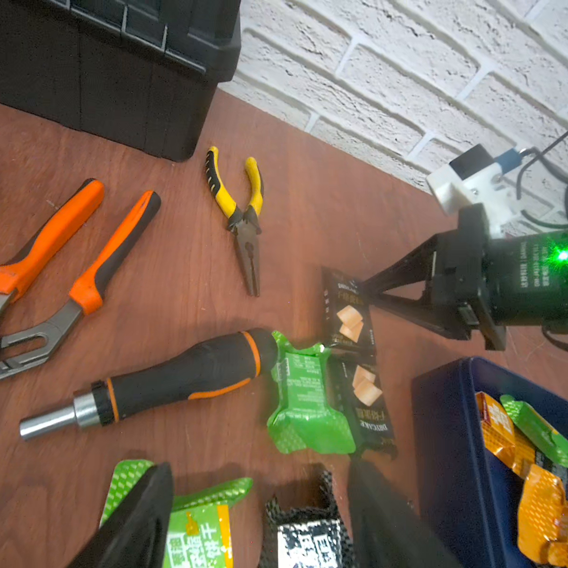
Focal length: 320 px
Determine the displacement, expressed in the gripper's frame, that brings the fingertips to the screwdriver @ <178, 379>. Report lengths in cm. Left: 5 centimetres, down: 4 centimetres, forward: 9 centimetres
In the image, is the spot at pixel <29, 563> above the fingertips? No
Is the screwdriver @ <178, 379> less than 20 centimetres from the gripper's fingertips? Yes
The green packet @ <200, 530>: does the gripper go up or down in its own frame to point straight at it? Down
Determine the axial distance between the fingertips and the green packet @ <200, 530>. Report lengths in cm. 3 centimetres
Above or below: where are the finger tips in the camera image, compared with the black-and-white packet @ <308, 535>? Above
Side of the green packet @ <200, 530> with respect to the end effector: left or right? Left
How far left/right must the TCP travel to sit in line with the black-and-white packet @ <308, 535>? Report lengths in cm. Right: 3 centimetres
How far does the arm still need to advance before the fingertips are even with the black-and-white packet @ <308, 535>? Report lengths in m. 0.04 metres
